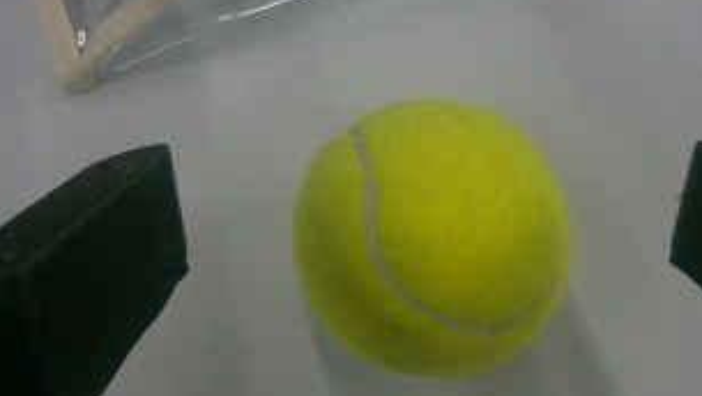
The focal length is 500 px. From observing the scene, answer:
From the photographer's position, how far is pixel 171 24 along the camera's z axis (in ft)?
0.641

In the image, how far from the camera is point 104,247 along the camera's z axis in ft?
0.231

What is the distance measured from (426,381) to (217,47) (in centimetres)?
13.8

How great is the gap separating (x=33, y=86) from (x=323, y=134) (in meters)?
0.115

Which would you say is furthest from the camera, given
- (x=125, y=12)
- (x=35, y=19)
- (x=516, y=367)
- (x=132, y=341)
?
(x=35, y=19)

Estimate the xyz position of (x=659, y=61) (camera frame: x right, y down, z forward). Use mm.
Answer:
(106, -47, 161)

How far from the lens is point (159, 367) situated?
159 millimetres

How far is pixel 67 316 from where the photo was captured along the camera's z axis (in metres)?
0.064

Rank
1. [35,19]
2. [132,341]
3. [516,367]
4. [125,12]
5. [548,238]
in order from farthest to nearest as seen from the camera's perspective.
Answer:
1. [35,19]
2. [125,12]
3. [516,367]
4. [548,238]
5. [132,341]

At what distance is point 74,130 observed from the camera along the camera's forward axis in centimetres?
18.8

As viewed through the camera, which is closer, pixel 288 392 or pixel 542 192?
pixel 542 192

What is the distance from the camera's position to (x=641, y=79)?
160mm

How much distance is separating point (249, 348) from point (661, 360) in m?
0.120

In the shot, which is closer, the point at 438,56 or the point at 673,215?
the point at 673,215

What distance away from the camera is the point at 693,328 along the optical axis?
0.138m

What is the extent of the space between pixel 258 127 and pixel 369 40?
5.1cm

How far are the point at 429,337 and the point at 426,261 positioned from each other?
0.016 metres

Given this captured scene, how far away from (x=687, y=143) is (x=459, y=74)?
78 millimetres

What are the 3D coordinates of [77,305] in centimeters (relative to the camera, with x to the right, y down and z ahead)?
(-3.4, 1.3, 6.6)

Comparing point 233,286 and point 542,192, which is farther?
point 233,286

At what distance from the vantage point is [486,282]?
0.094 m

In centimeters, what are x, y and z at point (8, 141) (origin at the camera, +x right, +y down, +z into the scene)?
(-12.4, -2.1, 19.1)

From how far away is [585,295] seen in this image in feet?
0.475
